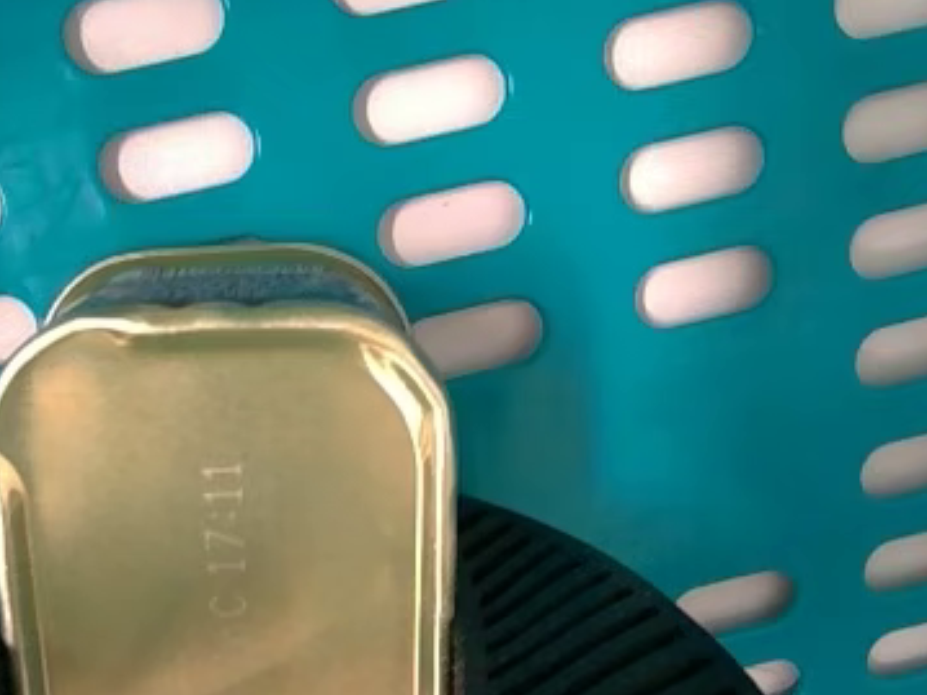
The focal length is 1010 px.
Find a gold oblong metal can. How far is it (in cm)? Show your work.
Position in the image: (223, 440)
Edges: (15, 665), (447, 627)
Size in the image = √((447 − 15)² + (665 − 627)²) = 434 px
True size ≈ 4.5 cm
Distance from the camera = focal length × true size ÷ size in the image = 1010 × 4.5 ÷ 434 = 10.5 cm
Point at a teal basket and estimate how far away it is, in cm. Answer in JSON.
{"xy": [778, 275], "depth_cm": 15.2}
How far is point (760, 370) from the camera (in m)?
0.16
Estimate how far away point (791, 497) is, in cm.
16.5
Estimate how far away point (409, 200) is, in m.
0.14
